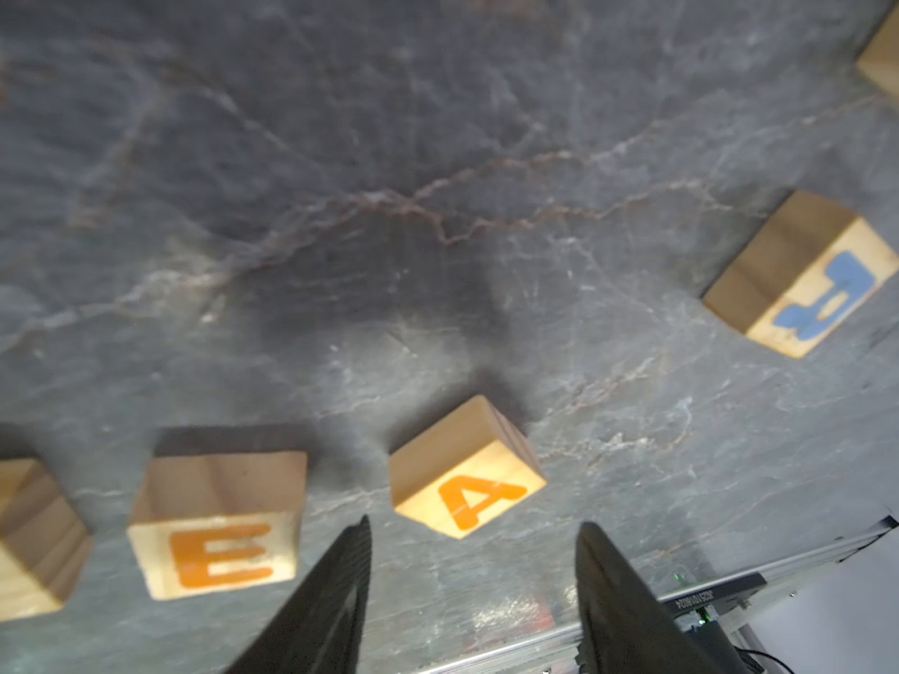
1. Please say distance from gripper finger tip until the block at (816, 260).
98mm.
